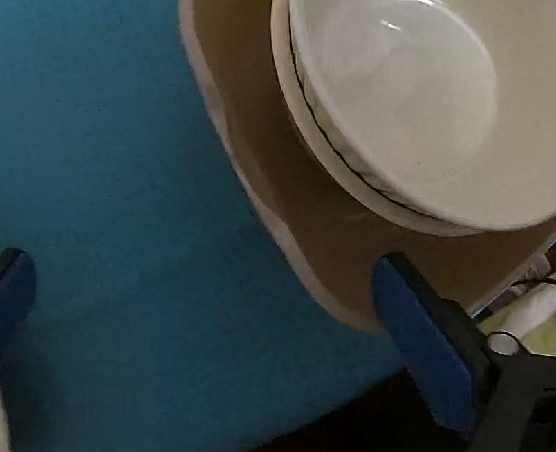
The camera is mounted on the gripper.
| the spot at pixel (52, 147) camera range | 6.2 inches |
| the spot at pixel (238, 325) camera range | 7.0 inches |
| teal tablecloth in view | yes |
